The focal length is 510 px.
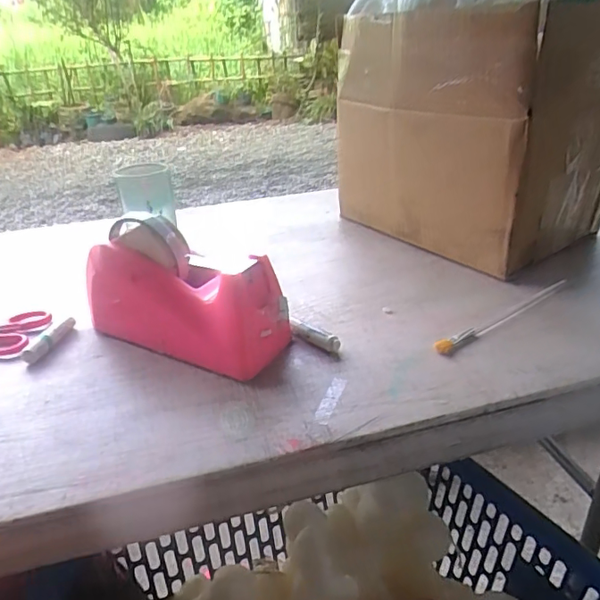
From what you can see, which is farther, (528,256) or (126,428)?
(528,256)

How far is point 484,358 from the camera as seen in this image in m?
0.447

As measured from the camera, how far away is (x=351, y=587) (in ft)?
1.608

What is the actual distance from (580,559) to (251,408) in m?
0.312

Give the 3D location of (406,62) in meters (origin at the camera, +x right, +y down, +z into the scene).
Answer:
(0.121, -0.269, 0.585)

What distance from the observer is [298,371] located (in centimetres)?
43.8

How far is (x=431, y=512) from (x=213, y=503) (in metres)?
0.287

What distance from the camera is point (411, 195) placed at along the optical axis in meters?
0.644

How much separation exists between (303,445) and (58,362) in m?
0.244

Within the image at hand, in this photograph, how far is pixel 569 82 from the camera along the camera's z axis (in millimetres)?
521

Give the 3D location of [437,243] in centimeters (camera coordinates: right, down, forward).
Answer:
(16.8, -7.0, 63.3)

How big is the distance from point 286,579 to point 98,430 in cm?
24.7

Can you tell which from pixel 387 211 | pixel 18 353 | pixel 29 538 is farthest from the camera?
pixel 387 211

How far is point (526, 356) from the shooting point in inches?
17.63

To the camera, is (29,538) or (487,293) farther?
(487,293)

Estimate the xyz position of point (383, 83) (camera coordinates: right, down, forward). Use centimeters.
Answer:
(10.4, -26.9, 63.9)

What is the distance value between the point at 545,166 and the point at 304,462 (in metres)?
0.394

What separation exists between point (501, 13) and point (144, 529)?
0.536 m

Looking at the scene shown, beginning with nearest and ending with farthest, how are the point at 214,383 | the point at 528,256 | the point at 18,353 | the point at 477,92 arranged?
the point at 214,383
the point at 18,353
the point at 477,92
the point at 528,256

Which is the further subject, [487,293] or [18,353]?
[487,293]

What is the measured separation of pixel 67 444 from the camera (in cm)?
37.9

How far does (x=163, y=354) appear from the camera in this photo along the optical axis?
1.518 feet

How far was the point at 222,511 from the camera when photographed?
0.362 meters
